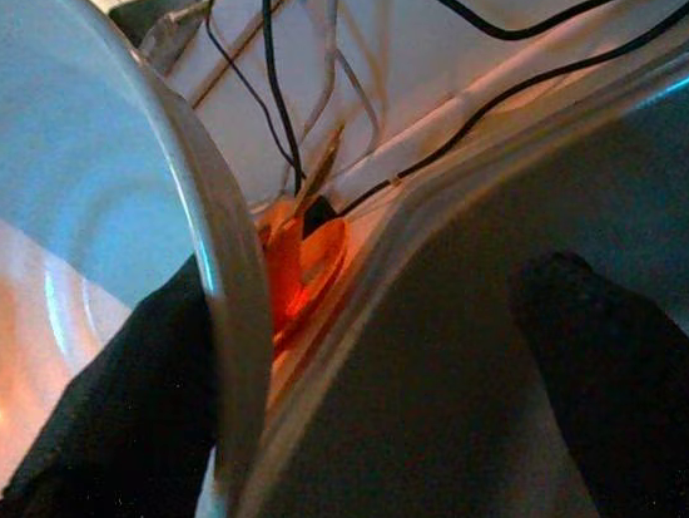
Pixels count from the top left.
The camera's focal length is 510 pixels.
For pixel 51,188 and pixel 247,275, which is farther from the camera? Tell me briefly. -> I'd go with pixel 51,188.
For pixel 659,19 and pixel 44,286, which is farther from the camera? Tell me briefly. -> I'd go with pixel 659,19.
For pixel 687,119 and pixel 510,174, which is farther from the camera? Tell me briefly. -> I'd go with pixel 510,174.
